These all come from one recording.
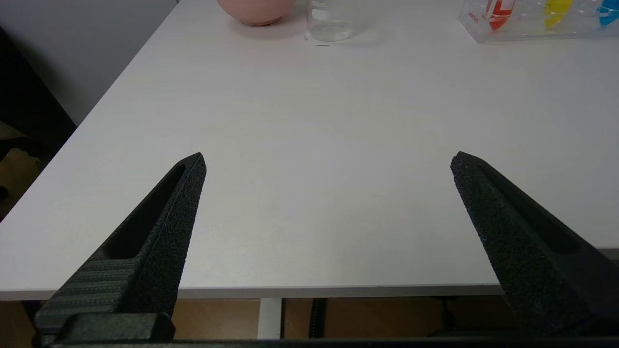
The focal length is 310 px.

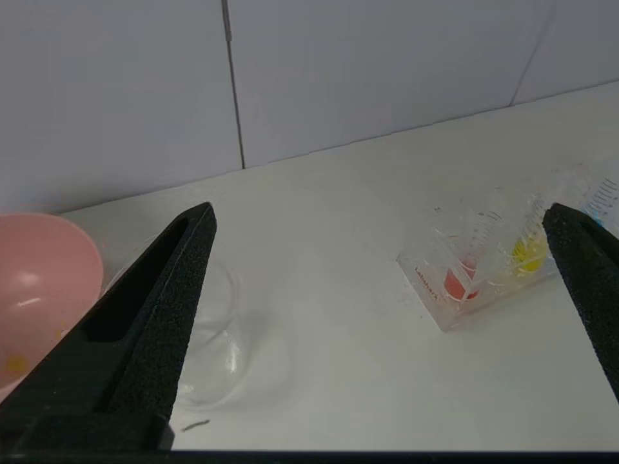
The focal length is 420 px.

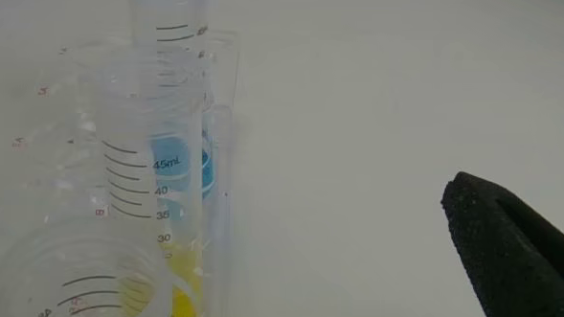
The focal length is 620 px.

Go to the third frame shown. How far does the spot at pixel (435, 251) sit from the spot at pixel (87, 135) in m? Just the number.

0.20

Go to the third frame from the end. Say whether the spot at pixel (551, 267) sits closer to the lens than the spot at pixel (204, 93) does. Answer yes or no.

yes

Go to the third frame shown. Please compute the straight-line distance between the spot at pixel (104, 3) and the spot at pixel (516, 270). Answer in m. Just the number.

0.46

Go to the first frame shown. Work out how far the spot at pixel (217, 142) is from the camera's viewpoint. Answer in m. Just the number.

0.32

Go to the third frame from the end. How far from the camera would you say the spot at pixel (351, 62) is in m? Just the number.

0.40

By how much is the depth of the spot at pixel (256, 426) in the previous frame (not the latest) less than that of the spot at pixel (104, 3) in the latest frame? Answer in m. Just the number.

0.18

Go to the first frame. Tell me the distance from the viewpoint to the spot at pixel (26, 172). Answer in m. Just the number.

1.28

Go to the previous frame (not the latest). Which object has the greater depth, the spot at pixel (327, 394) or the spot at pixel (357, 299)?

spot at pixel (357, 299)

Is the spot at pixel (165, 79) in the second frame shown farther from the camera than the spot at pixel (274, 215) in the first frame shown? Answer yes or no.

yes

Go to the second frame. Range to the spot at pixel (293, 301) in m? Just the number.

0.38

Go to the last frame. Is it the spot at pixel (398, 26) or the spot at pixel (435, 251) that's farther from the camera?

spot at pixel (398, 26)

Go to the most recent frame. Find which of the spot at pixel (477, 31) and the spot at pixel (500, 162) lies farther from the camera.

spot at pixel (477, 31)

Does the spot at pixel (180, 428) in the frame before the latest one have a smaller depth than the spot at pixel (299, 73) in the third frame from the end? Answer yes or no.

yes

